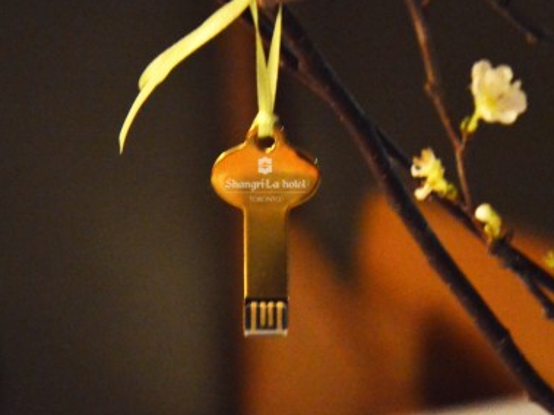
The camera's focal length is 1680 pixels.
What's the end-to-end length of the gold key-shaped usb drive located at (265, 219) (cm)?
6cm
